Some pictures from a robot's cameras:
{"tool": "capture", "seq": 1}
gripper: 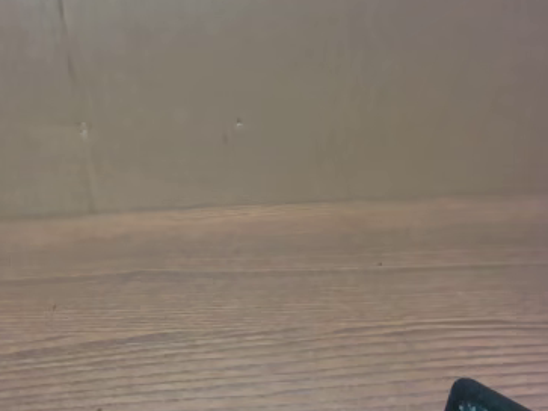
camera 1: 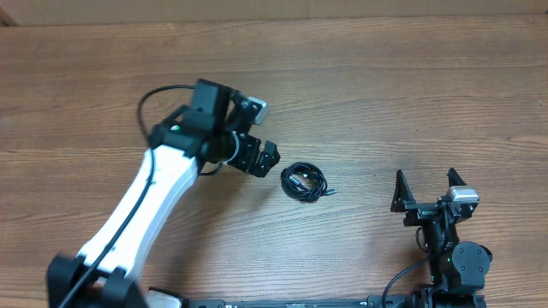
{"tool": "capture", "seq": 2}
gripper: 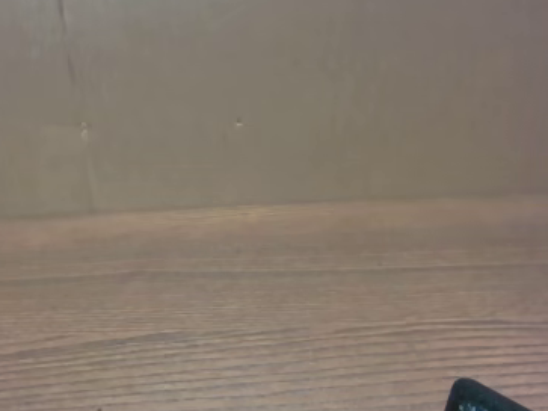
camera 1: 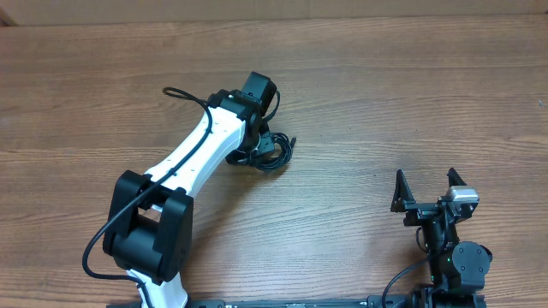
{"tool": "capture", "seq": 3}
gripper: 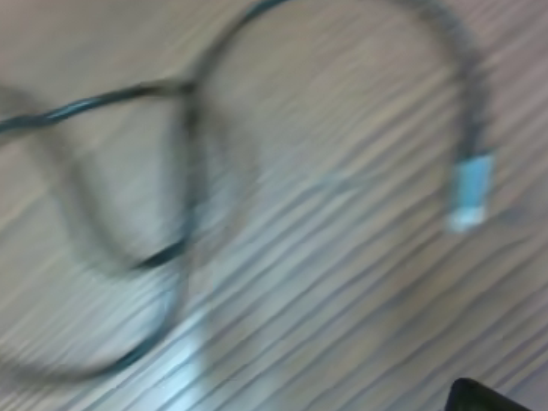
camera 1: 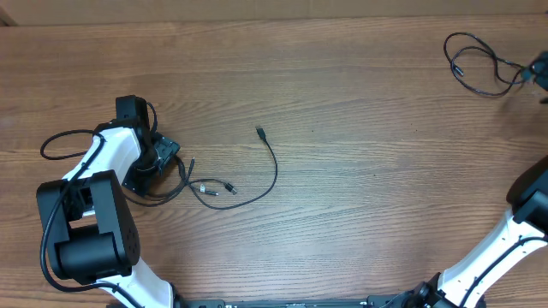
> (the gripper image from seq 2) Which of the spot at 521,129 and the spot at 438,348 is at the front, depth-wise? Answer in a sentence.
The nearer to the camera, of the spot at 521,129 and the spot at 438,348, is the spot at 438,348.
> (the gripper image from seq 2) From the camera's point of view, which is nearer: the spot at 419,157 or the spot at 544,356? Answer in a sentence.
Depth-wise, of the spot at 419,157 and the spot at 544,356, the nearer is the spot at 544,356.
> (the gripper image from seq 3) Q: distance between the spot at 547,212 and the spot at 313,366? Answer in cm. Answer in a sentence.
The spot at 547,212 and the spot at 313,366 sit about 10.9 cm from each other.
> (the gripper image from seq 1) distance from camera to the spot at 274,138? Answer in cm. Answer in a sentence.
The spot at 274,138 has a depth from the camera of 60.5 cm.
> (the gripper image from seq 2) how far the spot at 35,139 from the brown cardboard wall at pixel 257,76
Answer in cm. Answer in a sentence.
The direct distance between the spot at 35,139 and the brown cardboard wall at pixel 257,76 works out to 28.4 cm.
